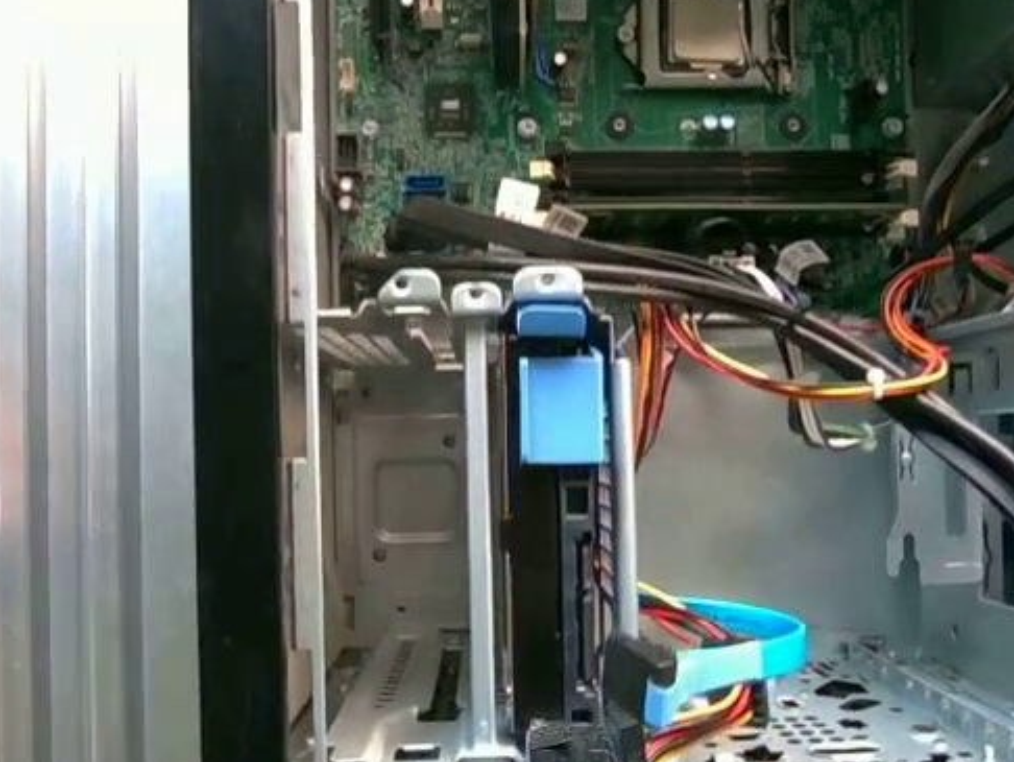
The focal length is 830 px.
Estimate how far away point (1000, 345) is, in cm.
29.4
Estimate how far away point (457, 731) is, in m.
0.225
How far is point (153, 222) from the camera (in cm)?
35.7
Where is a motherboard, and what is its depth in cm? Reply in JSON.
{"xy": [695, 80], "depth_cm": 34.3}
